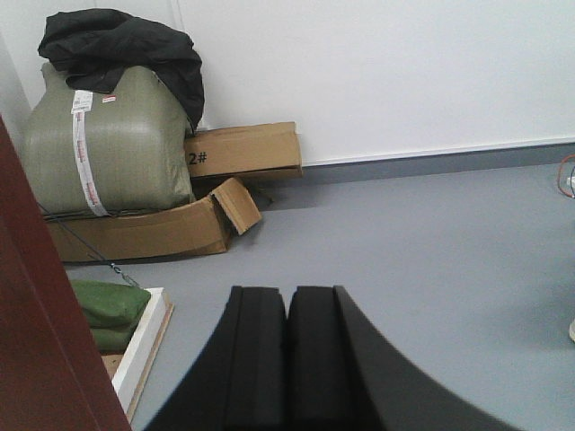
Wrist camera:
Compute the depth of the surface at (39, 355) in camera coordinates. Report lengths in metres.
about 0.38 metres
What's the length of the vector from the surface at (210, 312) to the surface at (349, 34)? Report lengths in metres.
about 1.27 metres
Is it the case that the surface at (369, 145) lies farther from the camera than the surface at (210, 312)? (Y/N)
Y
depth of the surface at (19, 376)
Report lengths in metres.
about 0.39 metres
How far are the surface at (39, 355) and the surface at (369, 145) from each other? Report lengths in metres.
about 1.90 metres
